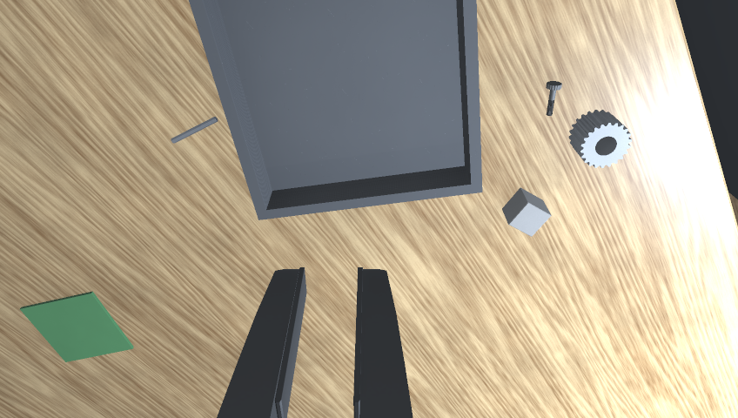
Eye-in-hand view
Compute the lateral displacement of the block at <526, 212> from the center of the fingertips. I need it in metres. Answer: right 0.121 m
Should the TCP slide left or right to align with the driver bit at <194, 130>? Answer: left
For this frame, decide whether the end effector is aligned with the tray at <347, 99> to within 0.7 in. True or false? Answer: false
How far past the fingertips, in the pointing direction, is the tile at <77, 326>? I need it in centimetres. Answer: 22.0 cm
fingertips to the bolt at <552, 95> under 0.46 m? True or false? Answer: true
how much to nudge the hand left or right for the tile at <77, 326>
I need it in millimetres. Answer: left 249 mm
